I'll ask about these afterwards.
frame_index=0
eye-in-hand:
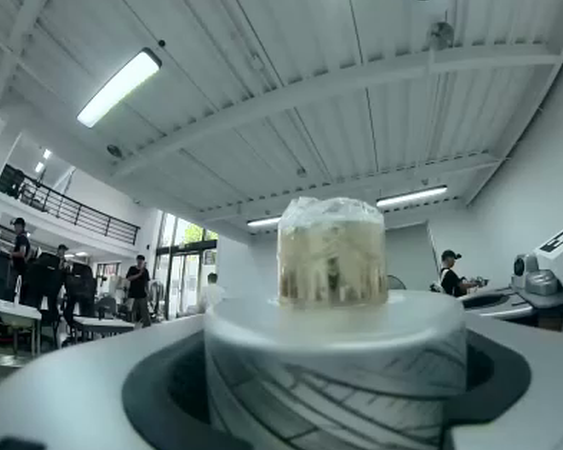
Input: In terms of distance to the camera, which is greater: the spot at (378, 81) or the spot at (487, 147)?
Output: The spot at (487, 147)
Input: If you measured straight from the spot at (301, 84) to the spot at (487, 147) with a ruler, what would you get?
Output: 3.21 metres
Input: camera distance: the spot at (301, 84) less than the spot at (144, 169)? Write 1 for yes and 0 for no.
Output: 1
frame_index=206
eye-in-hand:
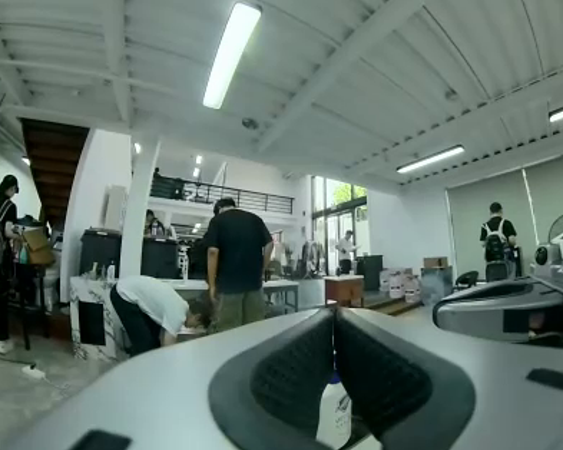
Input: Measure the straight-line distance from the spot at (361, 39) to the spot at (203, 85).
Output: 1.83 metres
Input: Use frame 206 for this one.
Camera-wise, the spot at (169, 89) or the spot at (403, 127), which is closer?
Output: The spot at (169, 89)
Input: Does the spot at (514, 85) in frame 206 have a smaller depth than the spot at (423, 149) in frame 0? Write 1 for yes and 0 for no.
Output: 1
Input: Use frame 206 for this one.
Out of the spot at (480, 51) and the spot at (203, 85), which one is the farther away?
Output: The spot at (203, 85)
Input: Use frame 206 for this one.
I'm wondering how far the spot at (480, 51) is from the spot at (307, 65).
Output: 1.82 metres
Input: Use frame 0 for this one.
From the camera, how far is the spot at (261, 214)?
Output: 4.91 metres
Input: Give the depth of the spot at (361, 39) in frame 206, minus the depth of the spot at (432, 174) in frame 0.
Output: -1.54 metres
